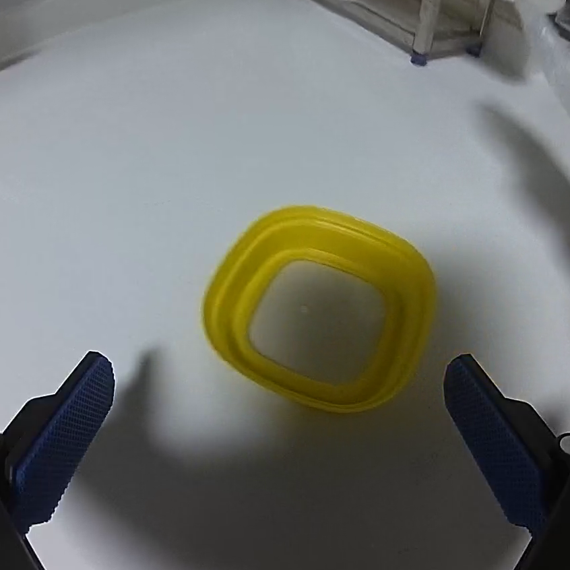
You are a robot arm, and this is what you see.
### width of the yellow lid seen at x=356, y=247? Measure in m. Digits only.
0.077

### i need the depth for the yellow lid seen at x=356, y=247
Measure in m. Digits only.
0.153

